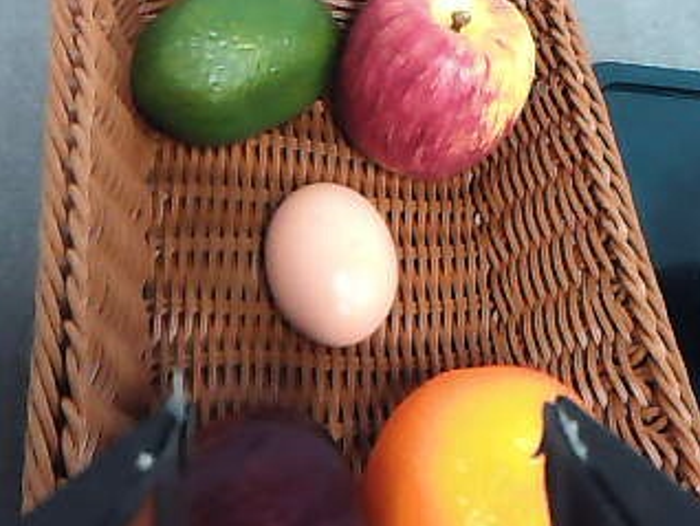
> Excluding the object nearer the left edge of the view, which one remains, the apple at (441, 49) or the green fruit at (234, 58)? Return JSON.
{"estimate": "the apple"}
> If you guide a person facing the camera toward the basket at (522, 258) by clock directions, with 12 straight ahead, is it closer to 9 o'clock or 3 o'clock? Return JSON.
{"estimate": "9 o'clock"}
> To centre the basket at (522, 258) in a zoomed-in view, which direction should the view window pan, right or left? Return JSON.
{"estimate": "right"}
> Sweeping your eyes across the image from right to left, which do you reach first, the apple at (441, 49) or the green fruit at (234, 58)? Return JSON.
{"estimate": "the apple"}
